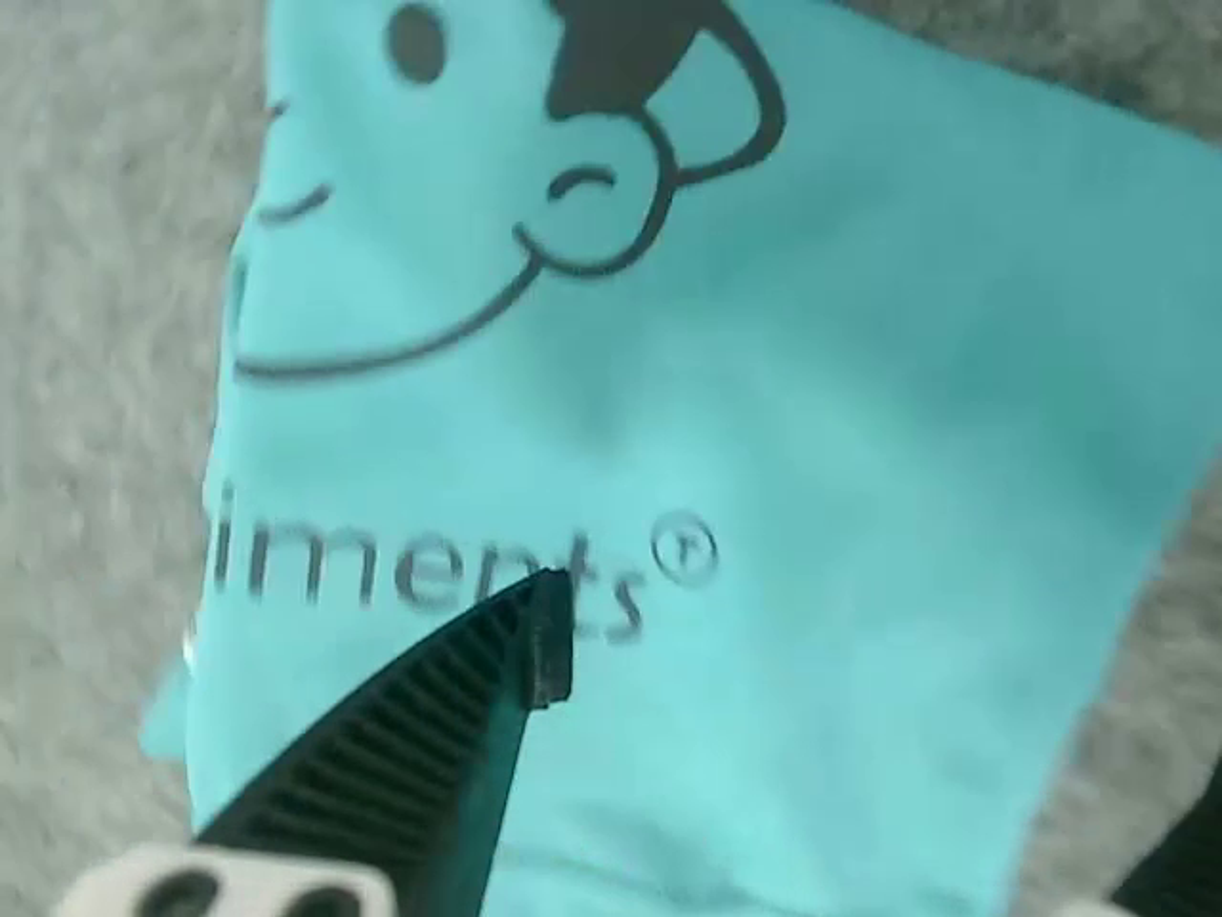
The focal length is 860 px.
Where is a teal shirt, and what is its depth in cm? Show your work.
Pixel: (802, 381)
Edge pixels: (218, 383), (1159, 545)
Size in pixels = √((1159 − 218)² + (545 − 383)²) = 955 px
Actual size ≈ 17.4 cm
Depth = focal length × actual size / size in pixels = 860 × 17.4 / 955 = 15.7 cm
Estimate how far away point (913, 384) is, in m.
0.15
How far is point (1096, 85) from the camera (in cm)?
13.3
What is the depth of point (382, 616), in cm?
16.4
